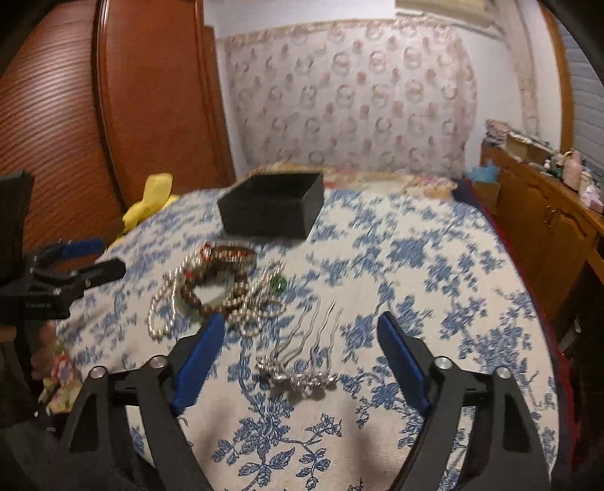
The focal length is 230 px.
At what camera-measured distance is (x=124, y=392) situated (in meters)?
0.053

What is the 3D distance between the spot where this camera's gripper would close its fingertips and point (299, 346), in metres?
0.063

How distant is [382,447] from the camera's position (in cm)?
10.3

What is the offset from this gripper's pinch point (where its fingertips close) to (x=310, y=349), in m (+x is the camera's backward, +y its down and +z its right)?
(-0.046, 0.039, 0.007)

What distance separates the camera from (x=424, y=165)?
181.4 cm

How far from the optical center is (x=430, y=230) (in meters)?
0.299

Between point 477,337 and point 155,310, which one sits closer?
point 477,337

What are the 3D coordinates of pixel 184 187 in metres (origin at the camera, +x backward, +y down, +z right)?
(-1.101, -0.365, -0.627)

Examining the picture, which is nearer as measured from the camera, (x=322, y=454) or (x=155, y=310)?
(x=322, y=454)

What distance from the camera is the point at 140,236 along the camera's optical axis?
389mm

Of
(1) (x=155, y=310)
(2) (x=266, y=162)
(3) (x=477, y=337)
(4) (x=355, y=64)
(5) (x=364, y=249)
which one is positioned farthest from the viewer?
(2) (x=266, y=162)

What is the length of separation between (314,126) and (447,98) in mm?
1280

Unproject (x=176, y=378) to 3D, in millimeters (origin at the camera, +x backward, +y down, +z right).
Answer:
(-63, 43, -43)

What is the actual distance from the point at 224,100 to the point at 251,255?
2343mm

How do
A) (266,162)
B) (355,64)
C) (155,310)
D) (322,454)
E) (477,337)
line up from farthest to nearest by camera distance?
1. (266,162)
2. (355,64)
3. (155,310)
4. (477,337)
5. (322,454)

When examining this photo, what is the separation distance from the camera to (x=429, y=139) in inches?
65.26

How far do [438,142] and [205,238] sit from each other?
2122 mm

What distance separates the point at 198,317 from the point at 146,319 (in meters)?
0.071

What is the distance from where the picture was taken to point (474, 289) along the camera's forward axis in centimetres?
19.8

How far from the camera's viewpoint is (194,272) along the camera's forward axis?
25.6cm

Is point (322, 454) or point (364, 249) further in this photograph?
point (364, 249)

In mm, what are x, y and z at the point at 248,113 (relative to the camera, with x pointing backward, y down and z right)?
(-1990, -1431, -533)

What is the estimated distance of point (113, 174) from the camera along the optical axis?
69.3 cm

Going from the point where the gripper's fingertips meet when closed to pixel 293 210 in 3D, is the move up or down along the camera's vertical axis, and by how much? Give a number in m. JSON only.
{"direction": "up", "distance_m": 0.091}

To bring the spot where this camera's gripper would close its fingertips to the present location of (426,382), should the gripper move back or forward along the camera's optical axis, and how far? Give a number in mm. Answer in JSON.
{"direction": "back", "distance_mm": 67}

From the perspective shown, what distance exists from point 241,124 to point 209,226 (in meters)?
2.191

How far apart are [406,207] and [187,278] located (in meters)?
0.353
